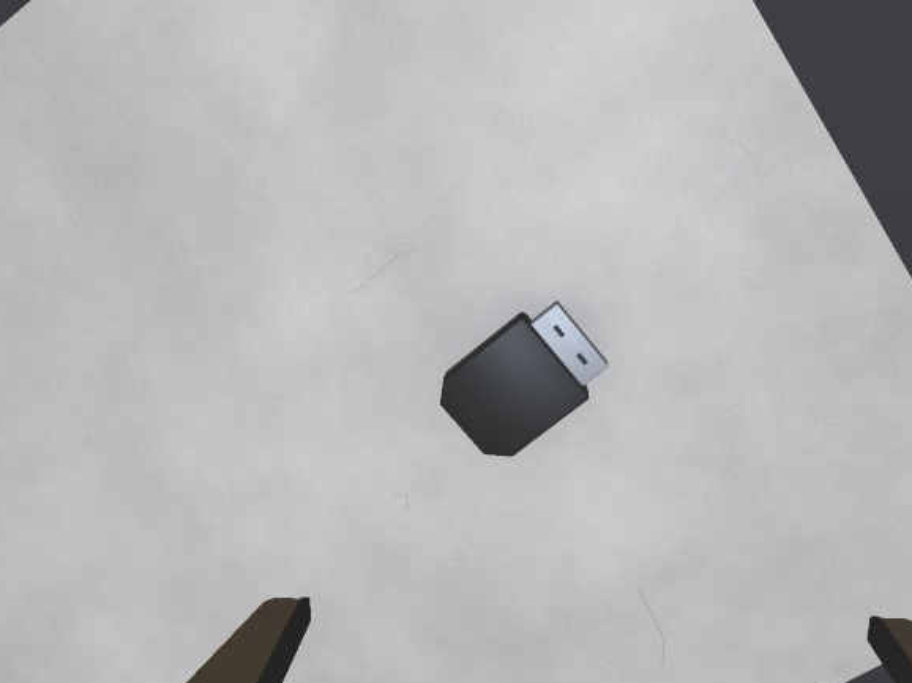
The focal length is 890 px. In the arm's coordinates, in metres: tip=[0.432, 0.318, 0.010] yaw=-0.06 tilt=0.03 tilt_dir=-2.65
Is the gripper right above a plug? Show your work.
Plug: pixel (521, 380)
Spot straight below the gripper: (577, 402)
Offset right in the picture ≈ -0.015 m
Offset up in the picture ≈ 0.005 m
Picture right, in the arm's axes = (cos(yaw), sin(yaw)) = (cos(-0.06), sin(-0.06)) = (0.998, -0.060)
Picture up, in the arm's axes = (-sin(yaw), cos(yaw)) = (0.060, 0.998)
Move = offset right × picture right + offset up × picture up = -0.015 × (0.998, -0.060) + 0.005 × (0.060, 0.998) = (-0.015, 0.006) m
Target = tip + move = (0.432, 0.318) + (-0.015, 0.006) = (0.417, 0.324) m
Distance to move = √((-0.015)² + 0.006²) = 0.016 m
Lined up (within 0.02 m)? 0.016 < 0.02, so yes
